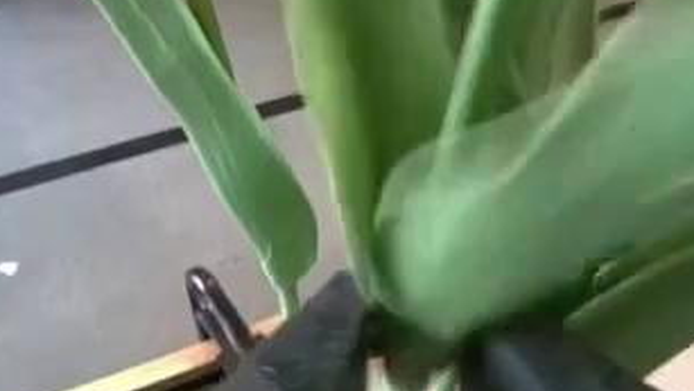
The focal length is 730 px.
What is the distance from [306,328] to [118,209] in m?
1.684

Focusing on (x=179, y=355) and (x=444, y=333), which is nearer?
(x=444, y=333)

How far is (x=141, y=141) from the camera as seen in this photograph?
6.096ft

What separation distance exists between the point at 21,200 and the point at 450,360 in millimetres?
1802

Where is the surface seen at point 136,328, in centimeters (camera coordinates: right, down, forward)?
(-41.2, 26.1, 144.2)

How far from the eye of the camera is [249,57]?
2166 millimetres

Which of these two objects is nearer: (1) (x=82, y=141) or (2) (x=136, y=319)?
(2) (x=136, y=319)

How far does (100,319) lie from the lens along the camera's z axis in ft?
4.785

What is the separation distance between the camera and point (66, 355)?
1.398 meters

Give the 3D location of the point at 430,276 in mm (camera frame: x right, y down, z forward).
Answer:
(11, 11, 99)

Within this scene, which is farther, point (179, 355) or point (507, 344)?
point (179, 355)

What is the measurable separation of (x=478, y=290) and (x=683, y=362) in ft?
1.058

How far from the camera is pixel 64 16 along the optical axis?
2.340 m

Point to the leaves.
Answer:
[530,222]

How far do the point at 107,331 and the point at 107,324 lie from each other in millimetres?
15

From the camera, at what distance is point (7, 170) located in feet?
5.893

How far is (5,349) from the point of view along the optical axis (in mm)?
1416

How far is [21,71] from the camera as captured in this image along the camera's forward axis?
211.7 centimetres
